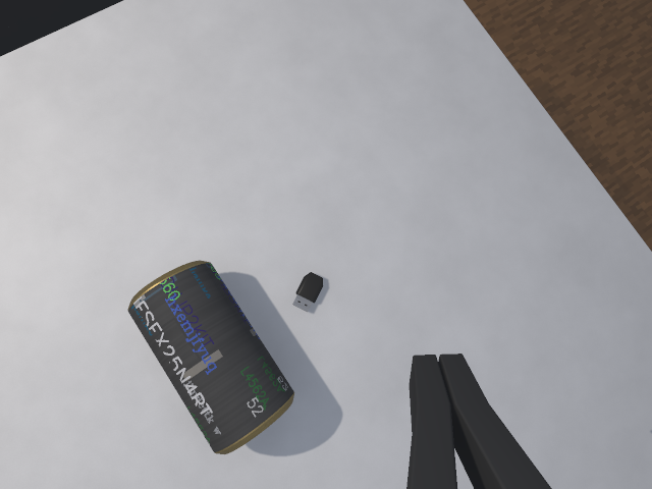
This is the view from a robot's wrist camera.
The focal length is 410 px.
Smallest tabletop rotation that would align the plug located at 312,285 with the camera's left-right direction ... 64°
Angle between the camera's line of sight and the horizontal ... 78°
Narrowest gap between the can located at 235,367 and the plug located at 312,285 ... 4 centimeters
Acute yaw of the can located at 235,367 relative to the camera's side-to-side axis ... 56°
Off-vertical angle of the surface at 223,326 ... 53°
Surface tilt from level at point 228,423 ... 15°
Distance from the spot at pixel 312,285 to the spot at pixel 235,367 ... 10 centimeters
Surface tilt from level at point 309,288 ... 0°
